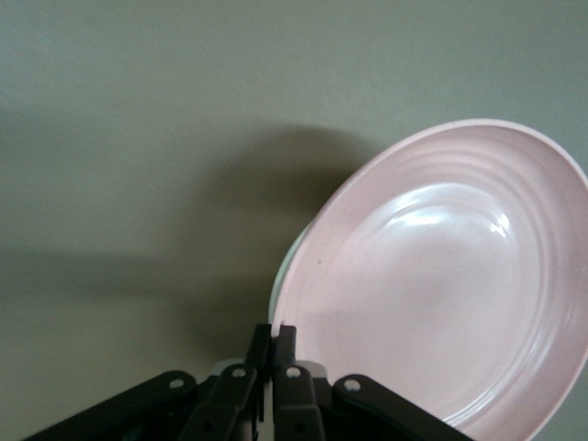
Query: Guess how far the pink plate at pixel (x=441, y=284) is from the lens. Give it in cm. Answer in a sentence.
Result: Along the camera's viewing axis, the pink plate at pixel (x=441, y=284) is 21.9 centimeters out.
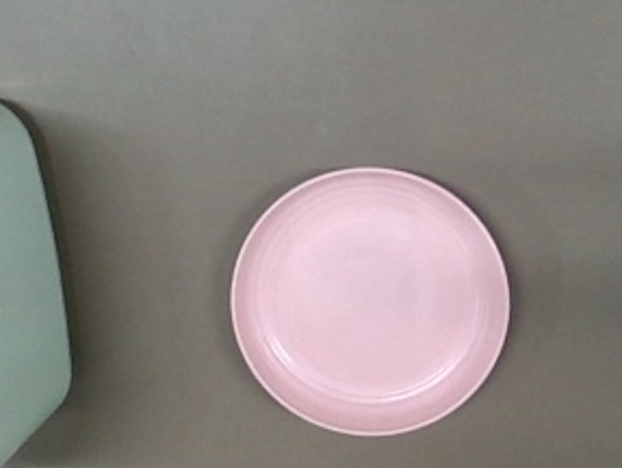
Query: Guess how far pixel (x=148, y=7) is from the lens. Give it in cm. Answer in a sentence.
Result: Along the camera's viewing axis, pixel (x=148, y=7) is 59.6 centimeters out.
